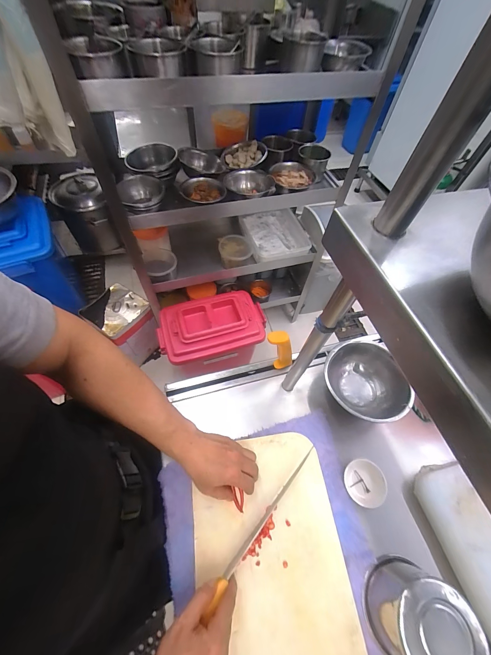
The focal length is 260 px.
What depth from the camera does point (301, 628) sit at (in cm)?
37.8

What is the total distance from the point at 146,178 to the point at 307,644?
43.19 inches

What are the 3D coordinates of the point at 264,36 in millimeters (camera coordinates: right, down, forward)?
(54, -809, 727)

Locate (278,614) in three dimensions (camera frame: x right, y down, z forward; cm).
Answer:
(4.9, 42.2, 38.5)

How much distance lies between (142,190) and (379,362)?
839 millimetres

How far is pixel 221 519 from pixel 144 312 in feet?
3.190

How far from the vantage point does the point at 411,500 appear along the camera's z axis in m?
0.463

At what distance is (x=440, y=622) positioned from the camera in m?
0.324

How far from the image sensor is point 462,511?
0.425 meters

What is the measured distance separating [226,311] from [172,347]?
27.0 centimetres

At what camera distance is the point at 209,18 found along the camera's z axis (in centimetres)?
67.7

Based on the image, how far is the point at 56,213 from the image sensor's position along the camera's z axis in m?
1.469

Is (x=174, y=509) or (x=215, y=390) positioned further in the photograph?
(x=215, y=390)

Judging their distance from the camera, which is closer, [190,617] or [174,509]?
[190,617]

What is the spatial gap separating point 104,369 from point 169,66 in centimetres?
59.8

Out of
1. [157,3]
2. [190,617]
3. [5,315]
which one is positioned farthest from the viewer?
[157,3]

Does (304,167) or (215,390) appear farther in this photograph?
(304,167)

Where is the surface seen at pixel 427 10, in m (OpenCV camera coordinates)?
(0.422, -0.734, 0.606)

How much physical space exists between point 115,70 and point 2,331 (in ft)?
1.859

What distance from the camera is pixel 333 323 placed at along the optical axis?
33.0 cm

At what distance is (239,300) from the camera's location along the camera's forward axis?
116.9 centimetres

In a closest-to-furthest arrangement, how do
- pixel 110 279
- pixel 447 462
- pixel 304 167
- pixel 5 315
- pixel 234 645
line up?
1. pixel 5 315
2. pixel 234 645
3. pixel 447 462
4. pixel 304 167
5. pixel 110 279

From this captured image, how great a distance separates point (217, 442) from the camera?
1.383 ft
